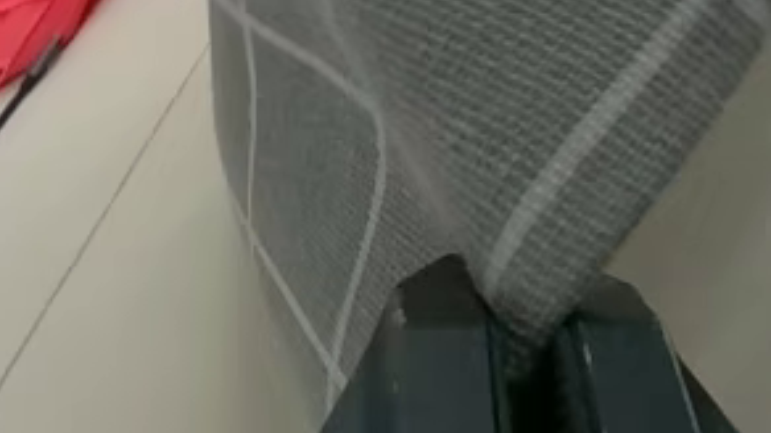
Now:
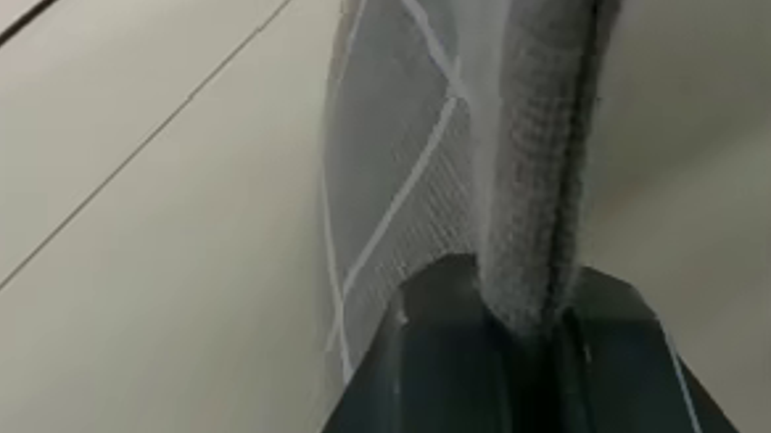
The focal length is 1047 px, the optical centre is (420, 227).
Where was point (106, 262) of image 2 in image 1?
[43, 414]
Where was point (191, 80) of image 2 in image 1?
[102, 203]
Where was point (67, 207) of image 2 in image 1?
[6, 364]
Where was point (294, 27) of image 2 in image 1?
[186, 124]
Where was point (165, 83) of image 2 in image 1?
[80, 212]
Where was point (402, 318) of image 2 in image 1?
on the gripper
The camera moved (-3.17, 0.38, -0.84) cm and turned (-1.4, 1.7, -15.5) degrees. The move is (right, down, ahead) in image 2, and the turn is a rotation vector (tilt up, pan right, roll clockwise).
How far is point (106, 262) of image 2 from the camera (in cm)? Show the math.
Match in image 1: (43, 414)
Lens distortion: small
With the camera's turn undone = (43, 414) rotated by (1.4, -1.7, 15.5) degrees = (-24, 278)
Disparity in x = -24 - 106 = -130 px
Pixels from centre = -24 - 420 = -444 px
Depth = (focal length × move right - pixels from centre × move ahead) / disparity = (1047 × (-3.17) - (-444) × (-0.84)) / (-130) = (-3318.99 - 372.96) / (-130) = -3691.95 / (-130) = 28.4 cm
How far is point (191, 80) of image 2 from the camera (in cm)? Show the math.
Match in image 1: (102, 203)
Lens distortion: small
With the camera's turn undone = (102, 203) rotated by (1.4, -1.7, 15.5) degrees = (89, 88)
Disparity in x = 89 - 191 = -102 px
Pixels from centre = 89 - 420 = -331 px
Depth = (focal length × move right - pixels from centre × move ahead) / disparity = (1047 × (-3.17) - (-331) × (-0.84)) / (-102) = (-3318.99 - 278.04) / (-102) = -3597.03 / (-102) = 35.3 cm
